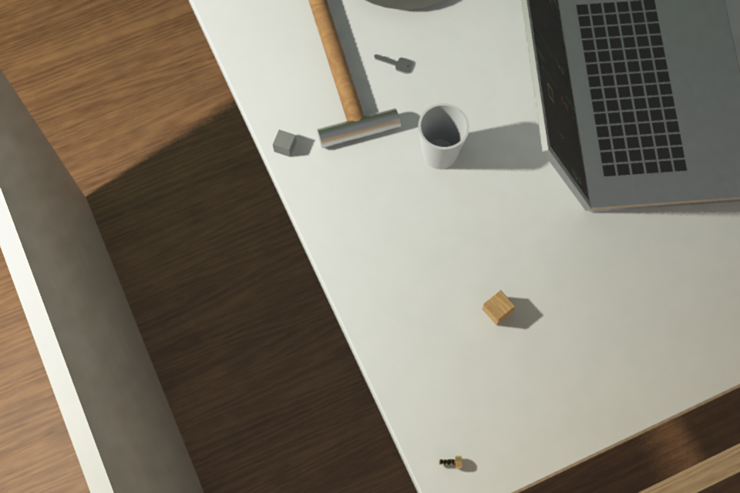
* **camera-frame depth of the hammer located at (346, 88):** 1.46 meters
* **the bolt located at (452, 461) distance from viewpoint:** 1.30 meters
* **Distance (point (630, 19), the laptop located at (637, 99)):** 0.13 meters
